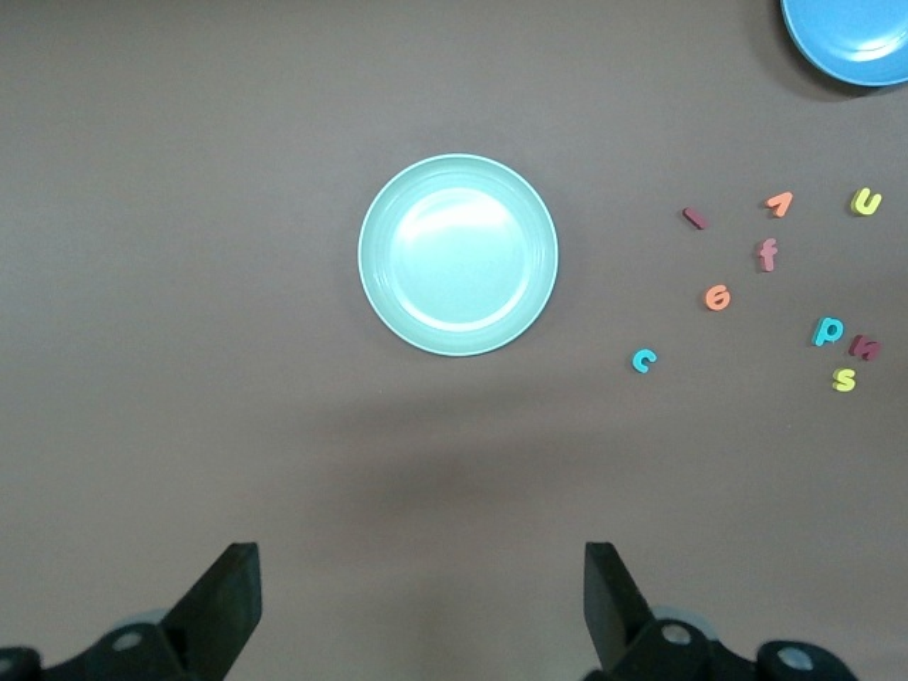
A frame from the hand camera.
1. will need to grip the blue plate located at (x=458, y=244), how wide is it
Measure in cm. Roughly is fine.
around 20 centimetres
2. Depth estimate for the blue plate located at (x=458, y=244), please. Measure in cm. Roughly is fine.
around 56 centimetres
